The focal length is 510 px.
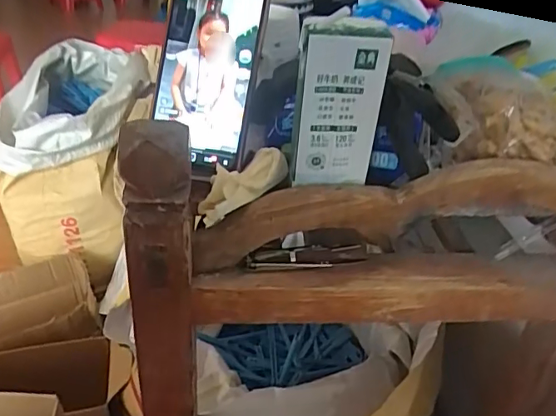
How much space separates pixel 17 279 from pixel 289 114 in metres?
0.906

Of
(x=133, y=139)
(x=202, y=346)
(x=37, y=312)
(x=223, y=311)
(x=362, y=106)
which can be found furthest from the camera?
(x=37, y=312)

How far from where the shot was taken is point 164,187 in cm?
33.5

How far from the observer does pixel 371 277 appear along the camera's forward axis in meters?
0.406

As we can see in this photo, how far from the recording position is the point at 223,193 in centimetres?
36.1

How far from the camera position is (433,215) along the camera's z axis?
38.3 cm

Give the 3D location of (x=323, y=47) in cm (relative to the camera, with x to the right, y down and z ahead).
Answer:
(3.0, -10.5, 33.5)

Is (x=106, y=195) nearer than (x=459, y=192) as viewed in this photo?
No

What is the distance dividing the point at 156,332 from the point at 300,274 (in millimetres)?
119

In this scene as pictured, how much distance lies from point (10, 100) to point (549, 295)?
1267mm

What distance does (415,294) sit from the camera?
0.409 metres

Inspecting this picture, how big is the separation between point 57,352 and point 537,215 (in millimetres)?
799

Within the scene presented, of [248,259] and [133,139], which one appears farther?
[248,259]

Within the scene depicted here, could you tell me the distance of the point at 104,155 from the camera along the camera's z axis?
105.1cm

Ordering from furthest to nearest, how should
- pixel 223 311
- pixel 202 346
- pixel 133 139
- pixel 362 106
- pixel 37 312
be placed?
1. pixel 37 312
2. pixel 202 346
3. pixel 223 311
4. pixel 362 106
5. pixel 133 139

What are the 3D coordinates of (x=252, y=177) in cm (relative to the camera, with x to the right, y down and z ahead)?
(-1.9, -2.3, 38.9)

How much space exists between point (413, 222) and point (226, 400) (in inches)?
12.19

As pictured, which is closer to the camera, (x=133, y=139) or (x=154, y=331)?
(x=133, y=139)

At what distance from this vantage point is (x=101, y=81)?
4.611ft

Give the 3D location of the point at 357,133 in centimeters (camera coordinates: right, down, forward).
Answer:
(5.6, -5.3, 36.4)

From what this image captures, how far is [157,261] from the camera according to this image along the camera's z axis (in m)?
0.365

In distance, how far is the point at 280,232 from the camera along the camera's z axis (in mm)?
380

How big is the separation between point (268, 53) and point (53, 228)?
745mm
